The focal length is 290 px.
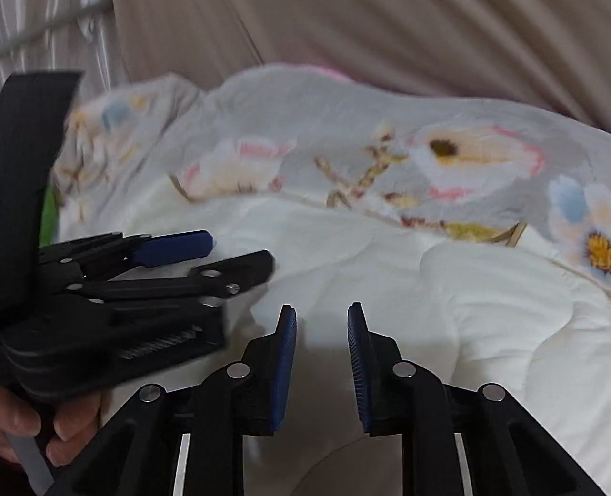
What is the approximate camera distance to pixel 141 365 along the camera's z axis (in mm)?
77

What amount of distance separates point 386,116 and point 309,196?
0.649 feet

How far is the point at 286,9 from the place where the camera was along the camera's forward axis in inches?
15.44

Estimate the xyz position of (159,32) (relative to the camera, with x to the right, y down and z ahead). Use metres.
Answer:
(-0.370, -0.517, 0.501)

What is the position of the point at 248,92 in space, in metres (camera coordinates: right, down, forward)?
(-0.108, -0.280, 0.472)

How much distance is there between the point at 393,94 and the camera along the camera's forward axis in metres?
0.43

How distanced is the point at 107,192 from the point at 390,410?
1.806 ft

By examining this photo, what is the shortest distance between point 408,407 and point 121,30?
0.84 metres

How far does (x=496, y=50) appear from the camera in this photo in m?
0.28

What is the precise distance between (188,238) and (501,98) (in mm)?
478

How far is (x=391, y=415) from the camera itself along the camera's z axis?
0.212 ft

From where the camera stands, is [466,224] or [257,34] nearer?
[466,224]

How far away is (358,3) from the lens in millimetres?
330

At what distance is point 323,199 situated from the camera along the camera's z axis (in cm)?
31.6

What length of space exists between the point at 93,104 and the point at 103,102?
24 millimetres

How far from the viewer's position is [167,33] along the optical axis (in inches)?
19.69

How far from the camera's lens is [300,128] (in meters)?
0.42

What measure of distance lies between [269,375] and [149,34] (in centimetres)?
80.9

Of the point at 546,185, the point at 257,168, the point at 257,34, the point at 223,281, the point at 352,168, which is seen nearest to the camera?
the point at 223,281

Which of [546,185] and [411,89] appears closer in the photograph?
[546,185]

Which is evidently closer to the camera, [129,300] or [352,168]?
[129,300]

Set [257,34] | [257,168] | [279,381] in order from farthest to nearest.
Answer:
[257,34]
[257,168]
[279,381]

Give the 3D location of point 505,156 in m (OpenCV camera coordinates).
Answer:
(0.224, -0.102, 0.262)
